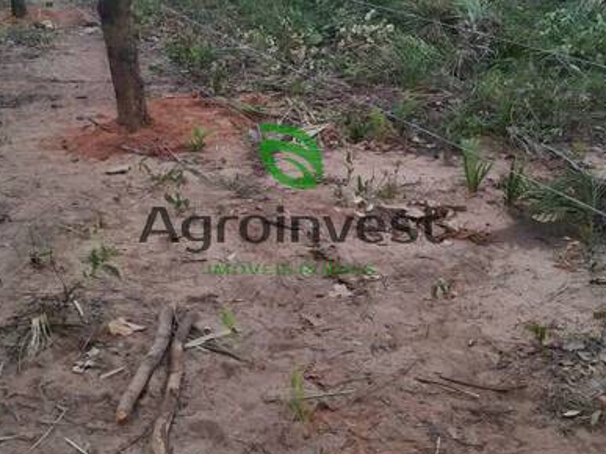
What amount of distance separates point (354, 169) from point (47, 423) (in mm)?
3099

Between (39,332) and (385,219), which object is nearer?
(39,332)

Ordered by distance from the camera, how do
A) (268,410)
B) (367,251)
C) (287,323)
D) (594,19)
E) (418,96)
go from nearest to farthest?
(268,410) → (287,323) → (367,251) → (418,96) → (594,19)

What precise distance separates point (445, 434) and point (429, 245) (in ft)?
5.52

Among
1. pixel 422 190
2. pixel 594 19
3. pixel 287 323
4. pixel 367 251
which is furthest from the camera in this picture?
pixel 594 19

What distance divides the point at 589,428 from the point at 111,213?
297 cm

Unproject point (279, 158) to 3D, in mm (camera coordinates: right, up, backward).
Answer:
(-171, 494, -5777)

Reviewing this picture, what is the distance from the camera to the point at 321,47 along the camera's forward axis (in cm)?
833

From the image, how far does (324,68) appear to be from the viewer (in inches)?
306

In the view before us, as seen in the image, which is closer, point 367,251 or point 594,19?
point 367,251

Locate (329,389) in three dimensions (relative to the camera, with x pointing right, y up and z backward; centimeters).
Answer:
(11, -67, -334)

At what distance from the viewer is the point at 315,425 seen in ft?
10.3

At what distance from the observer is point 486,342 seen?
12.1ft

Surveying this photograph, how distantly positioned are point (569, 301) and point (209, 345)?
5.90ft

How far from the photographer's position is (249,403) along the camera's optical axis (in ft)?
10.6

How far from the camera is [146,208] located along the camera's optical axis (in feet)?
16.1

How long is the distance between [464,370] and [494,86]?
3.61m

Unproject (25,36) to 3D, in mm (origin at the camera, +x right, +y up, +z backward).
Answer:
(-3251, 2231, -9255)

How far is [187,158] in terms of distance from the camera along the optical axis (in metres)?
5.66

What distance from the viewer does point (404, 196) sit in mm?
5221

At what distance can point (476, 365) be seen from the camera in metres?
3.51

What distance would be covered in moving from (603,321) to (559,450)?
1.00 meters
